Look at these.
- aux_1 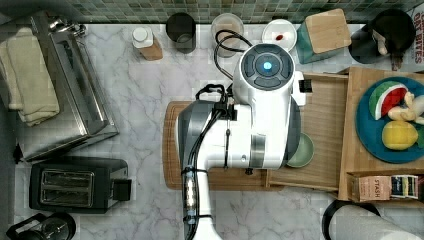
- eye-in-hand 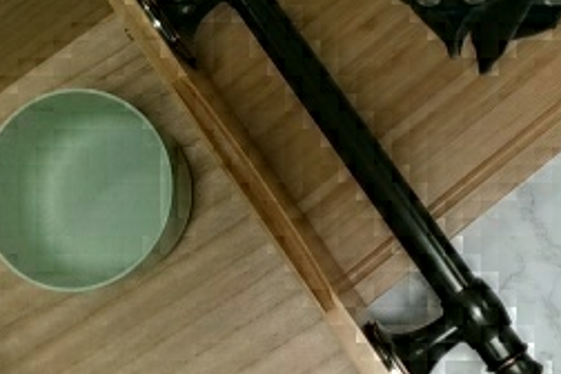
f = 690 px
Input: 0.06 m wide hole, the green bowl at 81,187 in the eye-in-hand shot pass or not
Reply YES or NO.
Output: NO
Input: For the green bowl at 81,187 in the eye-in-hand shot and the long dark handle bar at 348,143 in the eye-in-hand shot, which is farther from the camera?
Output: the green bowl
